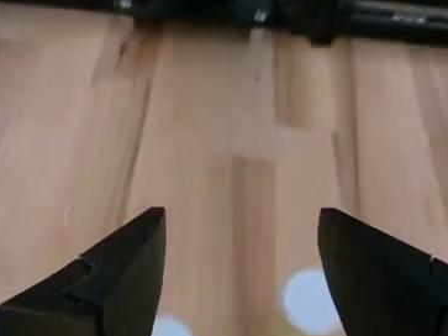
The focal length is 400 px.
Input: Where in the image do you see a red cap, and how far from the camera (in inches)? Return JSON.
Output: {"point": null, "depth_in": null}
Input: Locate a white round cap and estimate the distance from the camera (inches). Return JSON.
Output: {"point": [312, 299], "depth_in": 6.5}
